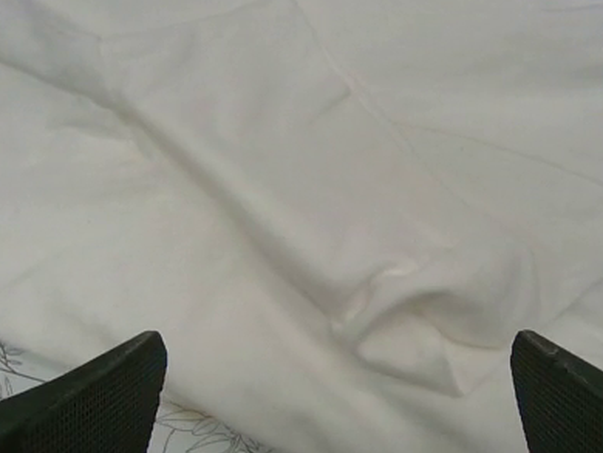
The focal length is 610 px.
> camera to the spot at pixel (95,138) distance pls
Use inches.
10.6in
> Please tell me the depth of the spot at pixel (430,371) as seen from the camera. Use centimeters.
22.1cm
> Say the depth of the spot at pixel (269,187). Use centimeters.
25.1cm
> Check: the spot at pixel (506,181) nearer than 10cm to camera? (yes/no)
no
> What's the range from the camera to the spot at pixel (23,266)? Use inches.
10.2in
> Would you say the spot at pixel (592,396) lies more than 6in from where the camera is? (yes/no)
no
